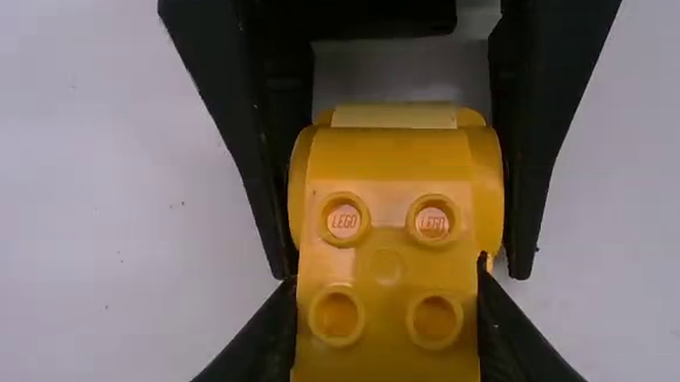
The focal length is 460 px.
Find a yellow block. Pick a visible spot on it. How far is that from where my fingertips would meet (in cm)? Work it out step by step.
Where the fingertips would meet: pixel (386, 298), depth ≈ 9.5 cm
Yellow block: pixel (396, 193), depth ≈ 9.0 cm
Forward = object depth − fingertip depth = 9.0 − 9.5 = -0.5 cm
Right of the fingertips ≈ 0.2 cm
Down from the fingertips ≈ -2.3 cm
Straight-line distance = √(forward² + right² + down²) = √((-0.5)² + 0.2² + (-2.3)²) = 2.4 cm
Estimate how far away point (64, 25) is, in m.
0.174
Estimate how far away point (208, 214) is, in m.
0.146
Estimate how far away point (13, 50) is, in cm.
17.2
